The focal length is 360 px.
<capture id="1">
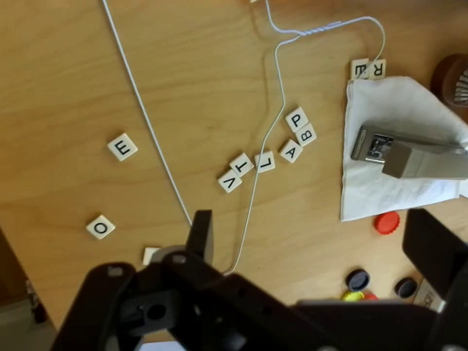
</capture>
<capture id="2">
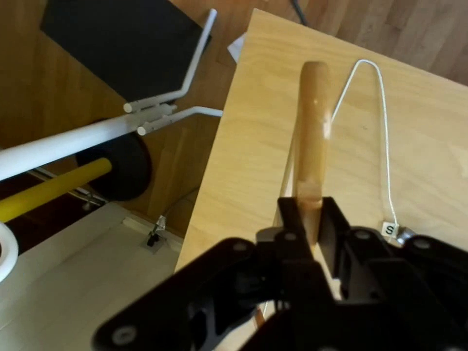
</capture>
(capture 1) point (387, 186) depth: 41 cm
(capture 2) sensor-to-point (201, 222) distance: 55 cm
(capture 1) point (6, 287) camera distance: 114 cm
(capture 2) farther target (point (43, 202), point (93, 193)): Point (93, 193)
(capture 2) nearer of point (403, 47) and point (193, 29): Point (403, 47)
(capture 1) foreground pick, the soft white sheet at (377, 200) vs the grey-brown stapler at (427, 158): The grey-brown stapler
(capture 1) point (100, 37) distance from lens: 28 cm
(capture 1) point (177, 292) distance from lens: 11 cm
